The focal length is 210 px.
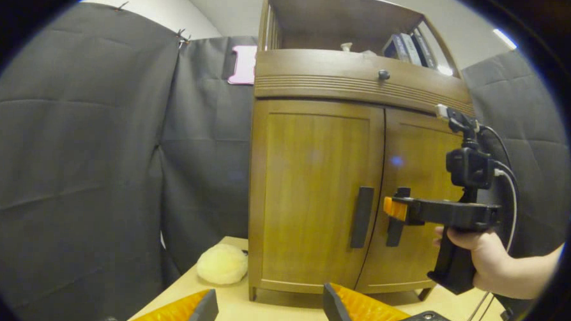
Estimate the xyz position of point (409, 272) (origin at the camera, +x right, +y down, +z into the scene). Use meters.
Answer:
(0.365, 0.339, 0.415)

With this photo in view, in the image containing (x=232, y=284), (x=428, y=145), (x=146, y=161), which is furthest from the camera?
(x=146, y=161)

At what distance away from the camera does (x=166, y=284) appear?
0.777 m

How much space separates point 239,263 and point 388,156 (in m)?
0.578

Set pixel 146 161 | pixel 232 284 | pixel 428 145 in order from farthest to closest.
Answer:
pixel 146 161, pixel 232 284, pixel 428 145

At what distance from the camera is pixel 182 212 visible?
92.7 centimetres

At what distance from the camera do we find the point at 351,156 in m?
0.452

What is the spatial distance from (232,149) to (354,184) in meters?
0.711

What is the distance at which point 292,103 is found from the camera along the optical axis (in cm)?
46.3

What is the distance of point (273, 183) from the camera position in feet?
1.545

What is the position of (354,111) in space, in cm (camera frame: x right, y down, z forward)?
(16.1, -13.2, 44.9)

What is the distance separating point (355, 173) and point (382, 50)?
22.52 inches

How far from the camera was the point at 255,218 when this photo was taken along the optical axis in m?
0.476

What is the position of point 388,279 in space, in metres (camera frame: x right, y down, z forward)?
(0.298, 0.356, 0.423)

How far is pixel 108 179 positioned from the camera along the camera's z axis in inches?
24.04

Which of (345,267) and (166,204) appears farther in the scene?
(166,204)

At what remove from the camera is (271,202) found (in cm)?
47.2

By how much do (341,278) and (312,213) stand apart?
0.235 metres

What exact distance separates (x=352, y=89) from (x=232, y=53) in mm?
946

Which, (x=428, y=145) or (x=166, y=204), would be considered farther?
(x=166, y=204)

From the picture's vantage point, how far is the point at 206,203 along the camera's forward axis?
995mm

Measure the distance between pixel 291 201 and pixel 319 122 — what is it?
0.218 meters
